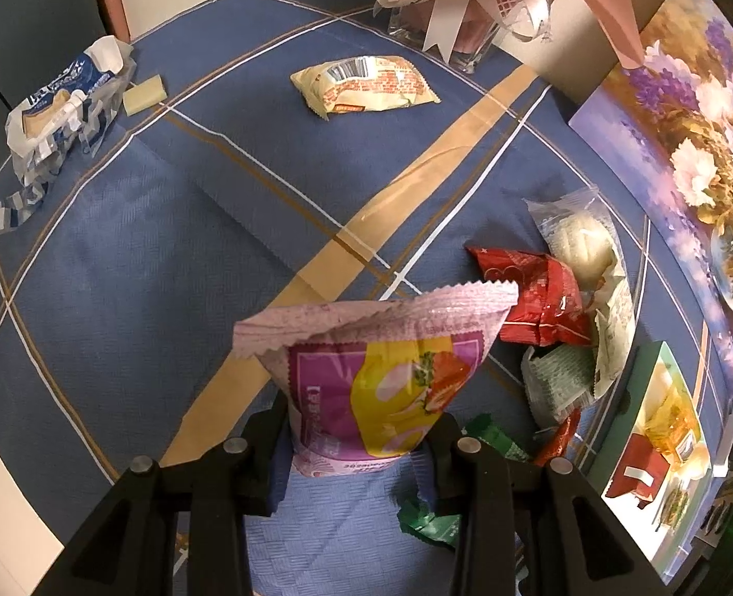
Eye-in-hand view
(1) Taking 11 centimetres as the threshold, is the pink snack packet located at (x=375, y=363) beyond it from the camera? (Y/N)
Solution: N.
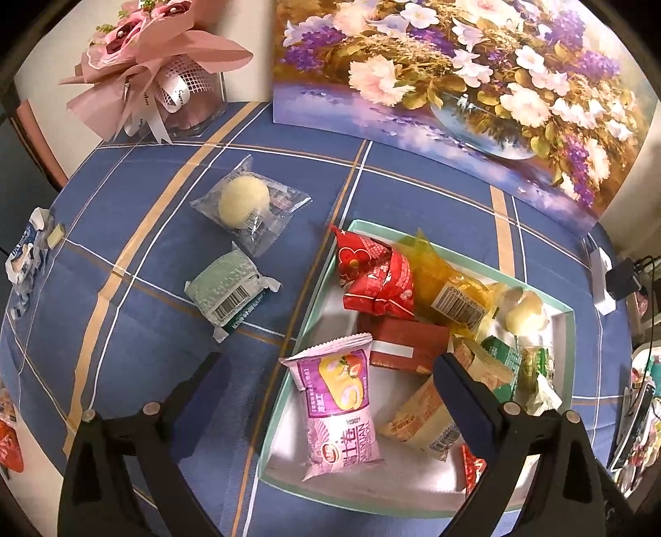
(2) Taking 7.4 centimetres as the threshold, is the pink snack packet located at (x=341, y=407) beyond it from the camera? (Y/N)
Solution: Y.
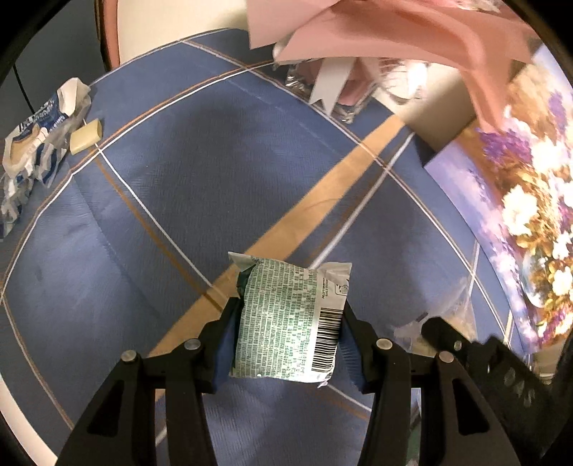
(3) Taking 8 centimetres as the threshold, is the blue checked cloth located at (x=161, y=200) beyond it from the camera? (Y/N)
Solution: Y.
